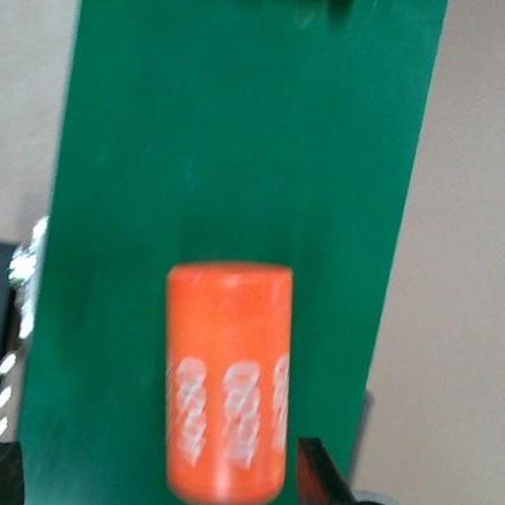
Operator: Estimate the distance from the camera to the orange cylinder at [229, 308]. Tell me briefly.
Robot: Around 153 millimeters.
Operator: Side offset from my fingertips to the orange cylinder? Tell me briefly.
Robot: That's 23 millimeters to the right.
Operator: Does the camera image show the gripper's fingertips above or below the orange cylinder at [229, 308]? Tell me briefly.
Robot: The gripper's fingertips appear below the orange cylinder at [229, 308] in the camera image.
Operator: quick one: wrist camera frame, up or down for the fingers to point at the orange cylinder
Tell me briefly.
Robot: Up, as the camera sees it.
